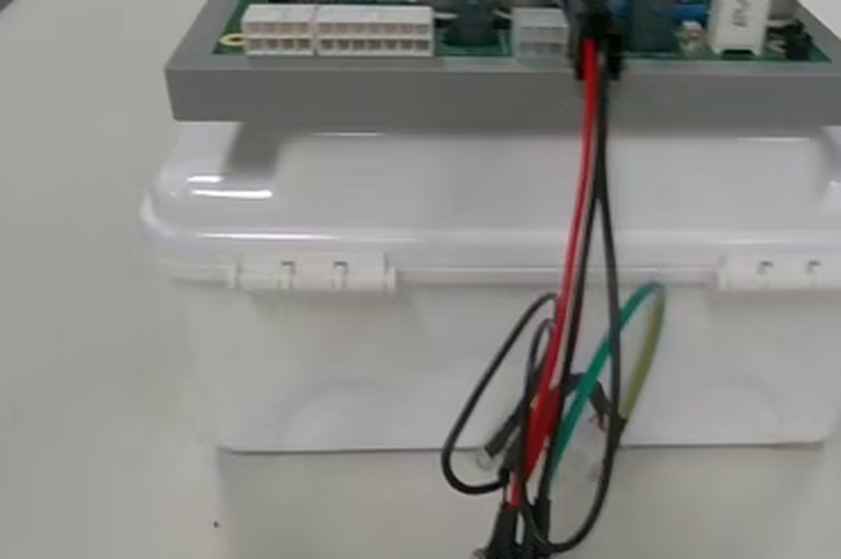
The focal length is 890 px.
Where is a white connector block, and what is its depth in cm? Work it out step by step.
Position in the image: (530, 37)
Endpoints: (512, 34), (569, 34)
Span in the image = 569 - 512 = 57 px
Physical span ≈ 1.6 cm
Depth = focal length · physical span / span in the image = 890 · 1.6 / 57 = 25.0 cm
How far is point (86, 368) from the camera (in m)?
0.345
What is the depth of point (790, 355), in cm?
30.7
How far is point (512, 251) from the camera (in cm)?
27.1
